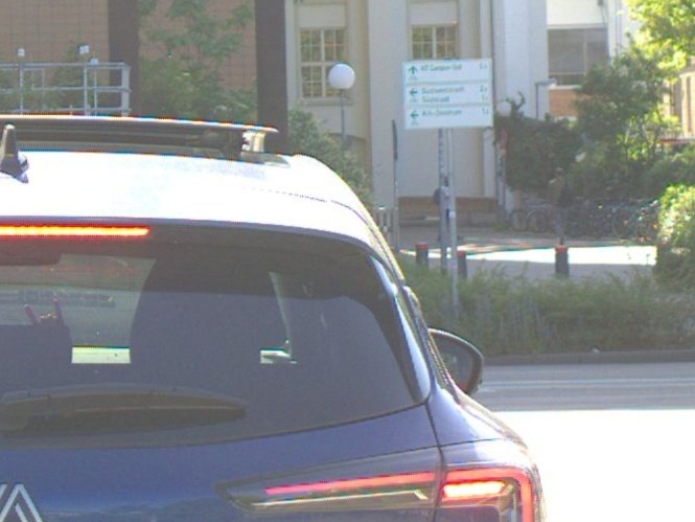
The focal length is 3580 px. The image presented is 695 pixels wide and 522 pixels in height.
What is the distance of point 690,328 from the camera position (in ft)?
131

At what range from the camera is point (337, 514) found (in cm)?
493

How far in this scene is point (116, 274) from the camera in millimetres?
5193

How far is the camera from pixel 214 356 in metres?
5.11

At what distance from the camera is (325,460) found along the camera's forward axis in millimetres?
4979

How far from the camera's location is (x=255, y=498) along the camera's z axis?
495 cm
